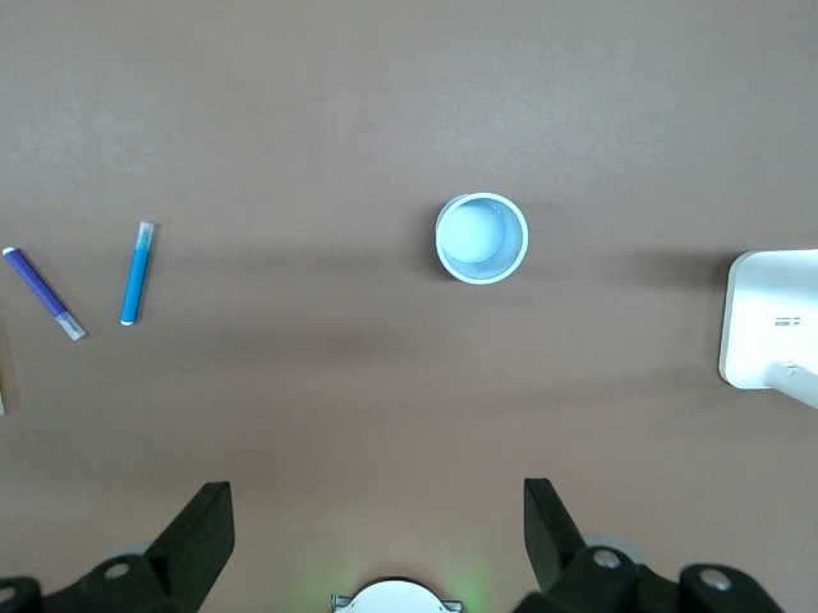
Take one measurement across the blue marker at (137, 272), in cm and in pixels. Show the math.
Real size: about 13.0 cm
Edges: (127, 324), (148, 221)
Size in pixels = sqrt((148 - 127)^2 + (324 - 221)^2) = 105 px
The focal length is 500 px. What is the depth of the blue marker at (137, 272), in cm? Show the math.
Distance = focal length * real size / size in pixels = 500 * 13.0 / 105 = 61.9 cm
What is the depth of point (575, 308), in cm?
59.6
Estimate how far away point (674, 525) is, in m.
0.663
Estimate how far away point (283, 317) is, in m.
0.610
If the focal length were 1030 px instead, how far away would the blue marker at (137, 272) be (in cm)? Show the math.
Distance = focal length * real size / size in pixels = 1030 * 13.0 / 105 = 127.5 cm
